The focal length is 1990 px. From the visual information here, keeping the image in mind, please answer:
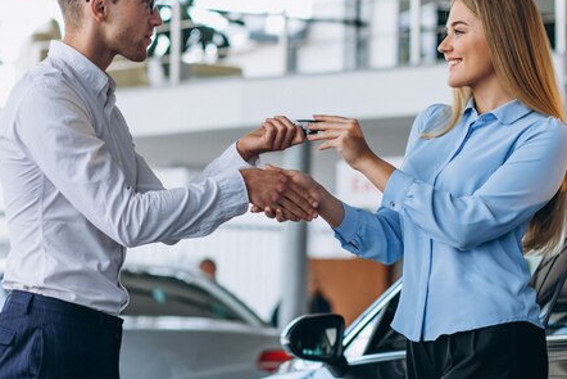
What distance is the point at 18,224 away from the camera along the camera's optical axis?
425 cm

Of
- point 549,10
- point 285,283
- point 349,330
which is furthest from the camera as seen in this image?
point 549,10

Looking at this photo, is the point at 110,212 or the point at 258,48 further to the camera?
the point at 258,48

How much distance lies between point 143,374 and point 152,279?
1500 mm

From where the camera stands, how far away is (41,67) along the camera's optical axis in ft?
14.2

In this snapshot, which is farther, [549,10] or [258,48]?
[258,48]

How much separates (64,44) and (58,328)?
675 mm

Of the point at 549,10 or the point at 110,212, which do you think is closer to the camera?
the point at 110,212

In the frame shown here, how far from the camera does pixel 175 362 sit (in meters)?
9.68

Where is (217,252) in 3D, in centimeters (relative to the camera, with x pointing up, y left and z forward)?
(-86, 90, 2711)

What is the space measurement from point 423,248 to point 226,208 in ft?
1.43

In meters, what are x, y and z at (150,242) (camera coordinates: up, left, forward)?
(-0.11, 0.27, 4.10)

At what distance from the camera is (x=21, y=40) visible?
65.0 ft

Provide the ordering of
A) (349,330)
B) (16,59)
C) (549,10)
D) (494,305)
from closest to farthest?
(494,305)
(349,330)
(16,59)
(549,10)

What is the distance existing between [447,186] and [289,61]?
45.2 feet

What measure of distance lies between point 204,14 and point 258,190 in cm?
1605

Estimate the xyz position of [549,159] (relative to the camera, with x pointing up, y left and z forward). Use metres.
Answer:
(0.06, -0.54, 4.05)

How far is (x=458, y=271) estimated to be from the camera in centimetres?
404

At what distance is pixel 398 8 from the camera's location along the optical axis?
24946 mm

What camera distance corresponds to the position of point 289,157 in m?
17.1

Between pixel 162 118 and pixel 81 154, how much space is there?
1305 cm

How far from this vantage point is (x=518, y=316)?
3.96 m

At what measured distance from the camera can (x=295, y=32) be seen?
26993mm
